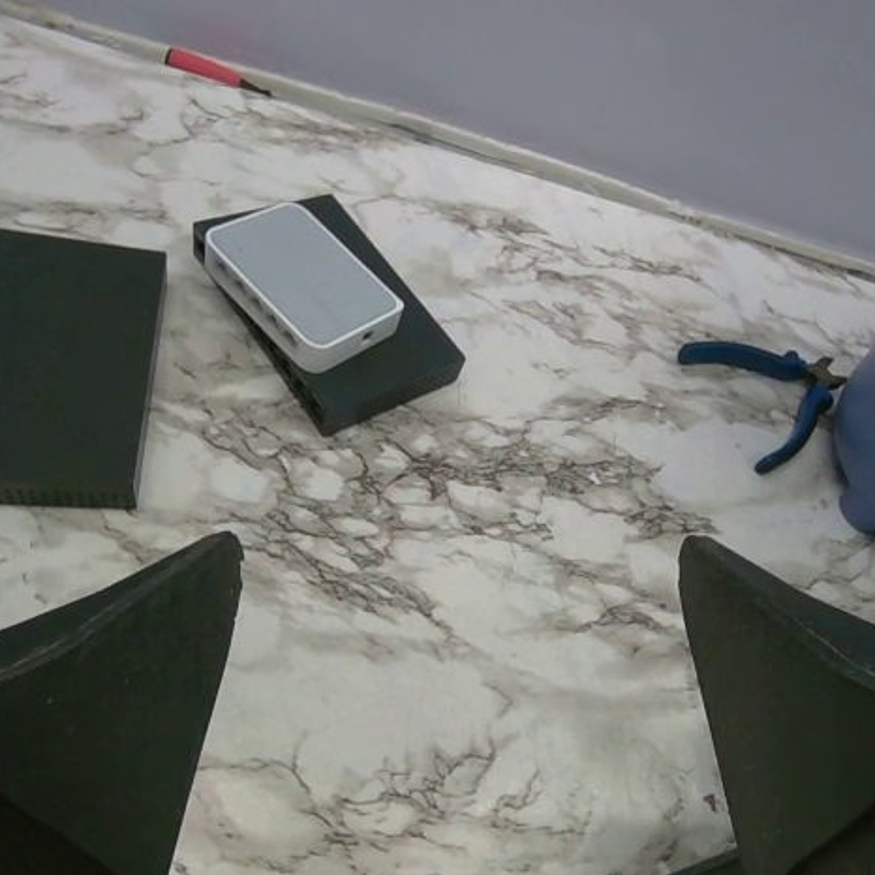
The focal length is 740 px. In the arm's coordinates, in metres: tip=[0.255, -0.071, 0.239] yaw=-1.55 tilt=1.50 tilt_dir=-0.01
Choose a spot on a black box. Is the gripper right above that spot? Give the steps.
Black box: pixel (25, 412)
Where the gripper would land: (315, 788)
Error right in the picture: about -0.161 m
Error up in the picture: about 0.150 m
Picture right, in the arm's axes = (cos(yaw), sin(yaw)) = (cos(-1.55), sin(-1.55)) = (0.021, -1.000)
Picture up, in the arm's axes = (-sin(yaw), cos(yaw)) = (1.000, 0.021)
Move = error right * picture right + error up * picture up = -0.161 * (0.021, -1.000) + 0.150 * (1.000, 0.021) = (0.147, 0.164) m
Target = tip + move = (0.255, -0.071) + (0.147, 0.164) = (0.402, 0.093) m
Length of the move = sqrt(0.147^2 + 0.164^2) = 0.220 m
Lined up (within 0.02 m)? 0.220 >= 0.02, so no
